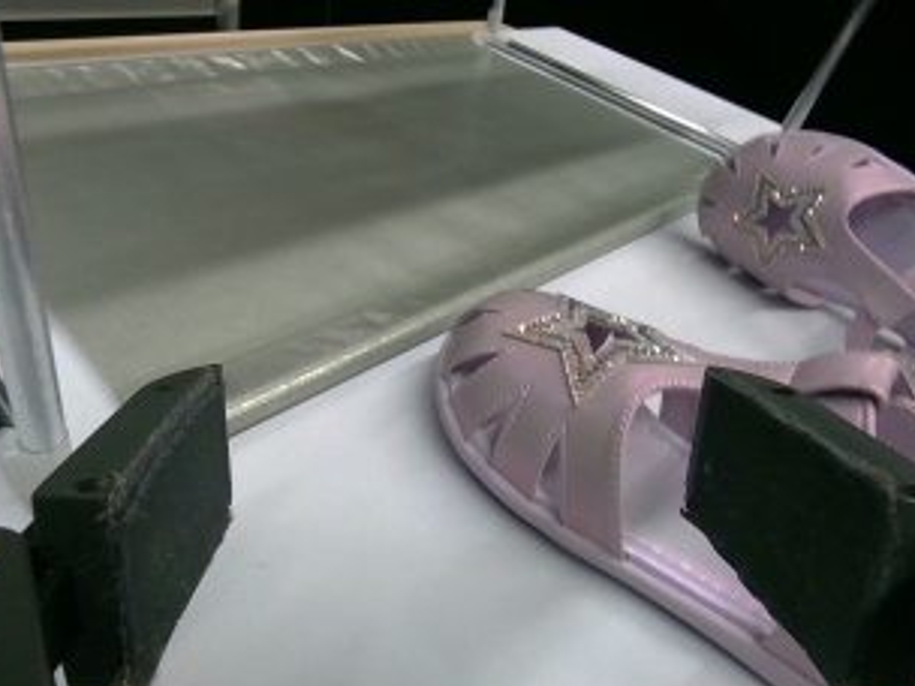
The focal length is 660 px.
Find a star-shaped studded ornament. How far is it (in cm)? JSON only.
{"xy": [778, 218], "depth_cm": 29.5}
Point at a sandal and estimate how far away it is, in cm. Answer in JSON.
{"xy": [564, 383], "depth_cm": 17.6}
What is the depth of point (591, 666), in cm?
16.6
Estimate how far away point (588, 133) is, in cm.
43.6
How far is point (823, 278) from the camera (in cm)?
28.5
